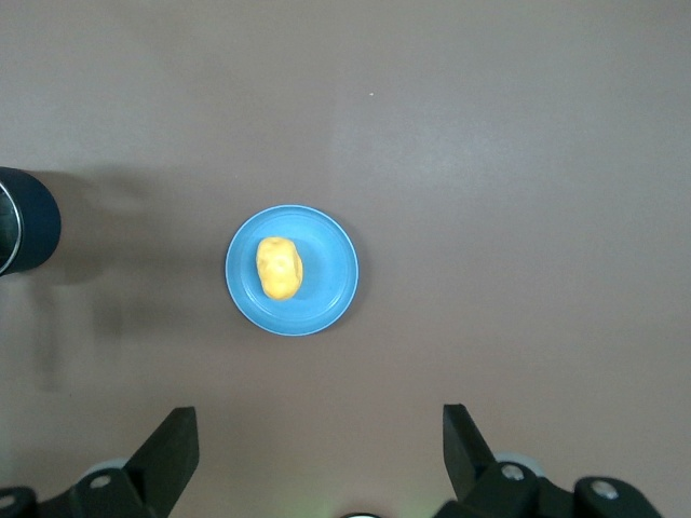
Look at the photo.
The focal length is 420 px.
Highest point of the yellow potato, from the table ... 6.2 centimeters
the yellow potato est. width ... 6.1 centimeters
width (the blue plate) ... 20.0 centimeters
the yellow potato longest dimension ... 9.1 centimeters
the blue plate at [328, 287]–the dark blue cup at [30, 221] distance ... 42.8 centimeters
